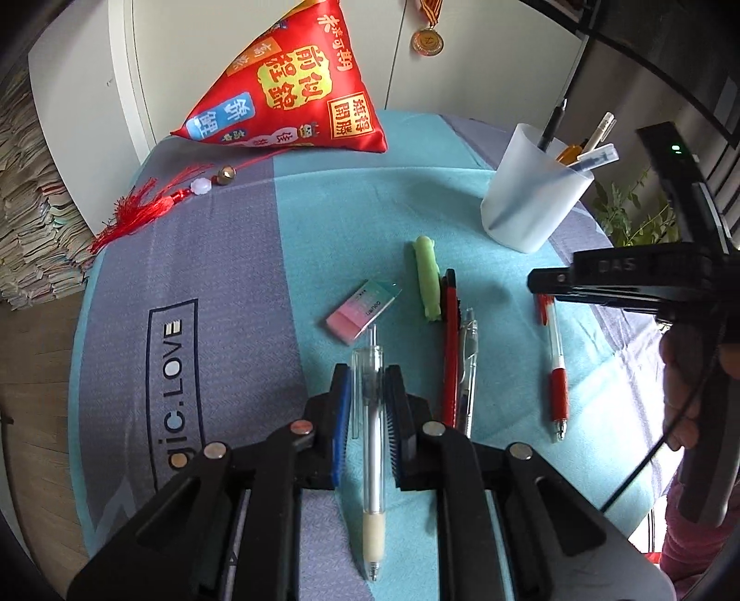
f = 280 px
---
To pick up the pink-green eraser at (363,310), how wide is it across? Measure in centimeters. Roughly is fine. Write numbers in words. Two centimetres.
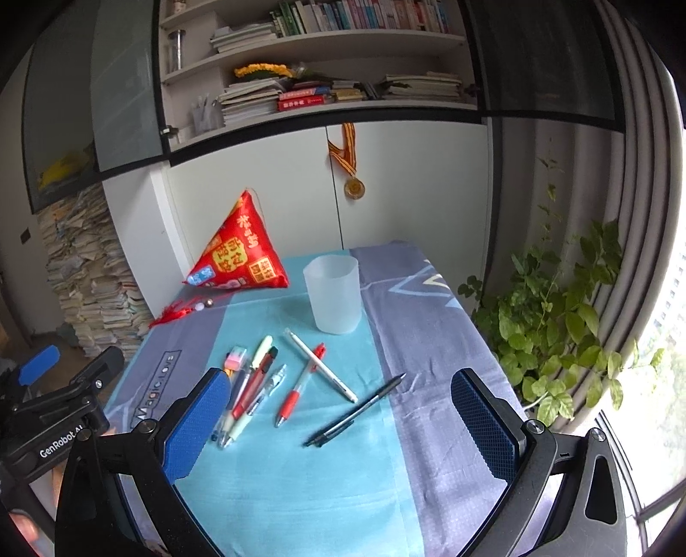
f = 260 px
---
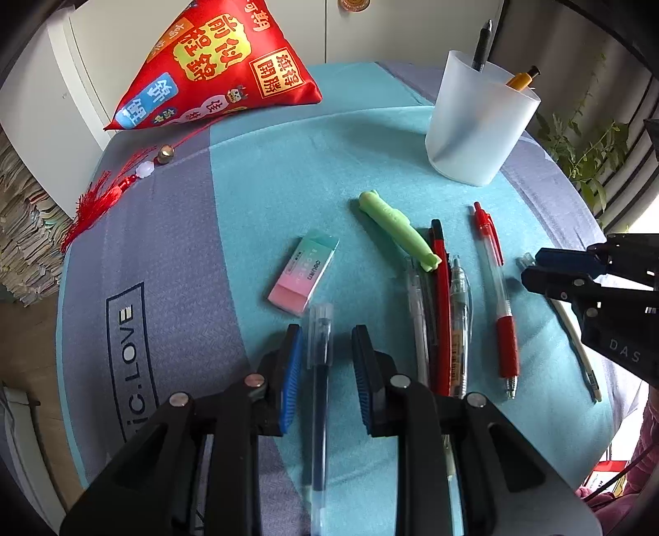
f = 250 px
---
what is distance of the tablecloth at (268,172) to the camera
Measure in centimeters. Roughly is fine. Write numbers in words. Eighteen centimetres.
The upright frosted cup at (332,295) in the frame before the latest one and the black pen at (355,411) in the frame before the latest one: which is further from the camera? The upright frosted cup.
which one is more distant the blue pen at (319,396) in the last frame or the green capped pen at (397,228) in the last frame The green capped pen.
